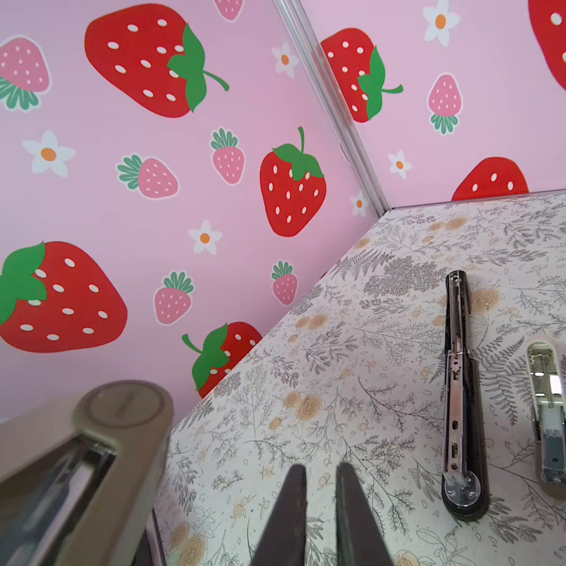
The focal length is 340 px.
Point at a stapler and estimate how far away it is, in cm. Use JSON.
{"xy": [464, 438], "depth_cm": 28.8}
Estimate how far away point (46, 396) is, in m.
0.551
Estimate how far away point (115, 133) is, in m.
0.564
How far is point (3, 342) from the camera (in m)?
0.515
